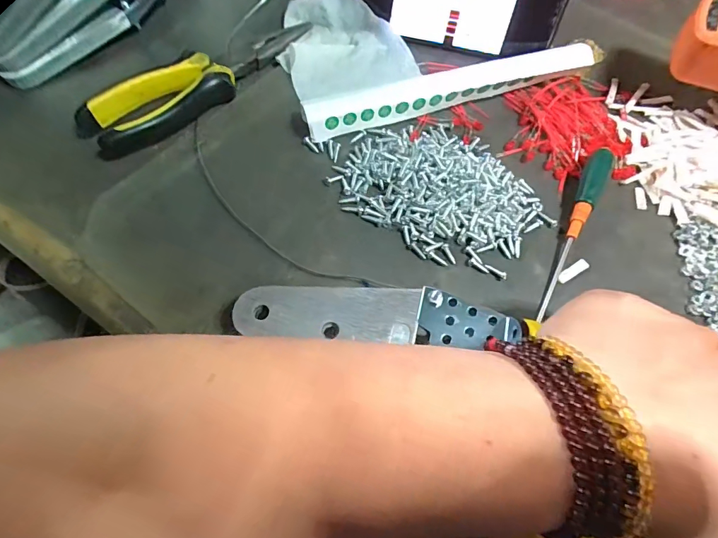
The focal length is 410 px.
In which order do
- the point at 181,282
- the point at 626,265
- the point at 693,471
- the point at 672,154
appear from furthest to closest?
1. the point at 672,154
2. the point at 626,265
3. the point at 181,282
4. the point at 693,471

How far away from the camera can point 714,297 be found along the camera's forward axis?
255mm

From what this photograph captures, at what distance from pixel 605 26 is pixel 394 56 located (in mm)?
208

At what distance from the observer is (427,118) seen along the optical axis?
310 millimetres

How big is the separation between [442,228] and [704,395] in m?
0.155

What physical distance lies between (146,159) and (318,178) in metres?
0.116

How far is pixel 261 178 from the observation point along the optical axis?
282 mm

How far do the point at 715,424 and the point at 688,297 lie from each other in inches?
6.02

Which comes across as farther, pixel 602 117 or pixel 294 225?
pixel 602 117

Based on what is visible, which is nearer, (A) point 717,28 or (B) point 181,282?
(B) point 181,282

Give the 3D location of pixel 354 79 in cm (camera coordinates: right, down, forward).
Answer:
(-0.4, -15.0, 32.6)

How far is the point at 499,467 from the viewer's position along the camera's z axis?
0.117 meters

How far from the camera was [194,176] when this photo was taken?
0.888ft

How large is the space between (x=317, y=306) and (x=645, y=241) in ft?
0.746

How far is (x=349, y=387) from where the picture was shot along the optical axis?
5.26 inches

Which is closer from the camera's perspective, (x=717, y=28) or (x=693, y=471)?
(x=693, y=471)

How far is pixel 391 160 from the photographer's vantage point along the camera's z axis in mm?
278

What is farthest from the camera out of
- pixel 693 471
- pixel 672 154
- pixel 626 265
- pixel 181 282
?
pixel 672 154

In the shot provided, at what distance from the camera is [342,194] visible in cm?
27.5

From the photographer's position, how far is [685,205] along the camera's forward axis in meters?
0.283

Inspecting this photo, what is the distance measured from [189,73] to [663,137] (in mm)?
359

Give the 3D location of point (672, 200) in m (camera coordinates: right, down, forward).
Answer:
(0.216, -0.047, 0.285)

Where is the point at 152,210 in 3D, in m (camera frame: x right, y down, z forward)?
(-0.128, -0.036, 0.255)
